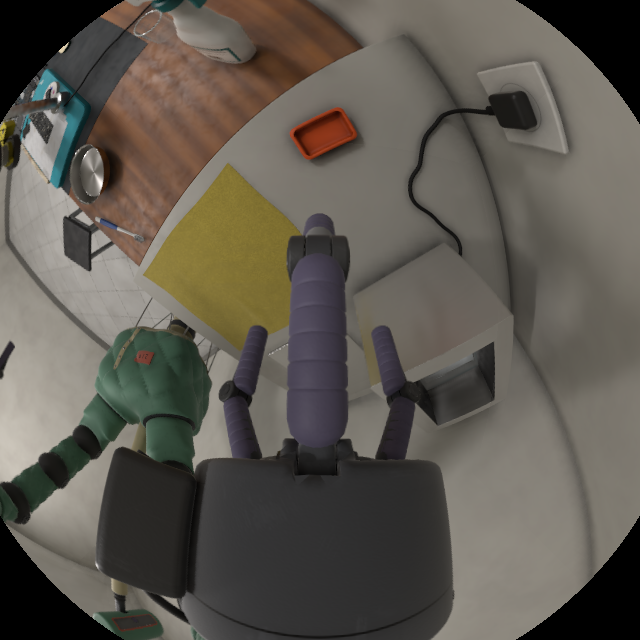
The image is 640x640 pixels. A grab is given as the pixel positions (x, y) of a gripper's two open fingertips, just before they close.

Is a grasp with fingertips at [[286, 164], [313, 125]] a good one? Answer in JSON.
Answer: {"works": false, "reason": "finger_hits_object"}

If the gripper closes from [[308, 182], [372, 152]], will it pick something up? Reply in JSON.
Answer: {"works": false, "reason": "misses"}

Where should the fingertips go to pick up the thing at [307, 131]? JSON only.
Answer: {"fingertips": [[309, 111], [336, 156]]}

